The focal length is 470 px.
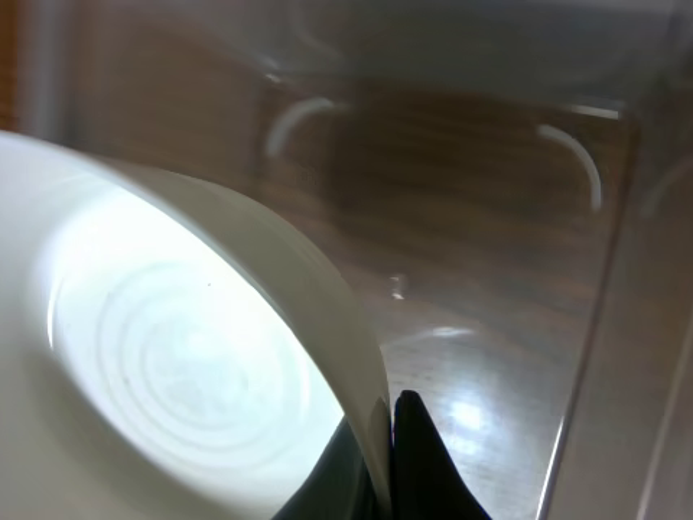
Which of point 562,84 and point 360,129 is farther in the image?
point 360,129

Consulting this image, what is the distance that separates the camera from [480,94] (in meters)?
0.184

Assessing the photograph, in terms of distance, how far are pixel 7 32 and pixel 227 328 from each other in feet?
0.905

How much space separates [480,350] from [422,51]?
12.7 centimetres

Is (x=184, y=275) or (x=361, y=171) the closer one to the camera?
(x=184, y=275)

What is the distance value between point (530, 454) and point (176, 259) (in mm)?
164

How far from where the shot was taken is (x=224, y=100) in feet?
0.752

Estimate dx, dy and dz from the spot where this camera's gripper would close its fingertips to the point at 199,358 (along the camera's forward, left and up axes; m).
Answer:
(0.020, 0.042, 0.011)

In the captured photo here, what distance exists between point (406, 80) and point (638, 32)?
88mm

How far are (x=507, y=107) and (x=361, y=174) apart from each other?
67 mm

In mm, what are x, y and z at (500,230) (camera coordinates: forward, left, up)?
(186, -63, 12)

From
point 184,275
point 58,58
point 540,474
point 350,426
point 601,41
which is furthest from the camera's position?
point 58,58

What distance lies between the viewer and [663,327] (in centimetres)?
16.8

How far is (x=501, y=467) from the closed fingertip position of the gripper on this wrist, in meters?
0.130

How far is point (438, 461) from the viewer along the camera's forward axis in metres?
0.067

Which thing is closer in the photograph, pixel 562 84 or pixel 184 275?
pixel 184 275

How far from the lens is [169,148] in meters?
0.245

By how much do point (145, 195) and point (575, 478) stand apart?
191 millimetres

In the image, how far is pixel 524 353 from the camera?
0.615 feet

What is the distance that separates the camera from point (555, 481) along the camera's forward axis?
189mm

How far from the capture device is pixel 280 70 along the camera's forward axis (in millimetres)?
216

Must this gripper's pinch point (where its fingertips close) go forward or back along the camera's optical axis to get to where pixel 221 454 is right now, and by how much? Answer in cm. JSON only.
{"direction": "forward", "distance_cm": 2.8}

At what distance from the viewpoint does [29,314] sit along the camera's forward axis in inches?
4.72

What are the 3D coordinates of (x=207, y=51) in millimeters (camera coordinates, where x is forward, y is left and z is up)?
(230, 66, 101)

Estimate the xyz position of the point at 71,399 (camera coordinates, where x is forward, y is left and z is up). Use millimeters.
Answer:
(126, 71, -36)

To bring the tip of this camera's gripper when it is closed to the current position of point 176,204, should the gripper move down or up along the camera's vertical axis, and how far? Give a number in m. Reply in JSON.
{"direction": "up", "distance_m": 0.046}

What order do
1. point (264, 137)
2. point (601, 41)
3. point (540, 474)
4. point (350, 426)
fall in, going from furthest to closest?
point (264, 137), point (540, 474), point (601, 41), point (350, 426)
